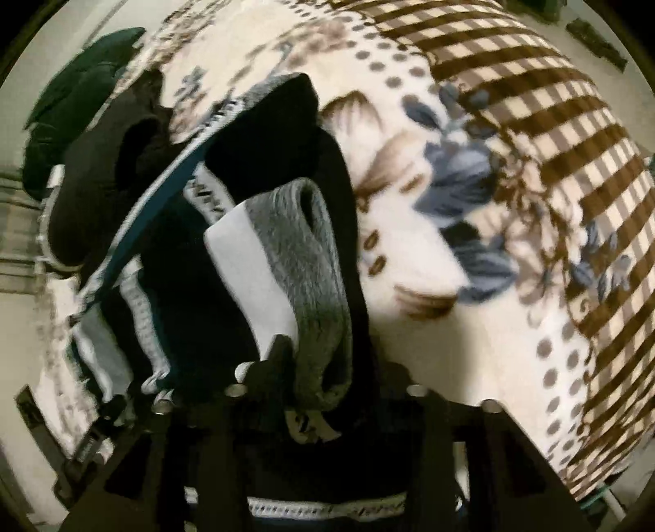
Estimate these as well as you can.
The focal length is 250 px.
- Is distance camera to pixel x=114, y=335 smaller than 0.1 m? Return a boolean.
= false
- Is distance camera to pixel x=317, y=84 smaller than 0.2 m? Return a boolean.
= true
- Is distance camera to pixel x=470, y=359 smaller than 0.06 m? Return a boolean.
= false
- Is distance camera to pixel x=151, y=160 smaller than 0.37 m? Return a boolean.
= true
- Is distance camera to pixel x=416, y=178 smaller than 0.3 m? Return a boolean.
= true
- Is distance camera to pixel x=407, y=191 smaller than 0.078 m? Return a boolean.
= false
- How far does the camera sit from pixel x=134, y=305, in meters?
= 0.181
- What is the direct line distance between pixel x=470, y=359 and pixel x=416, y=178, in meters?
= 0.101
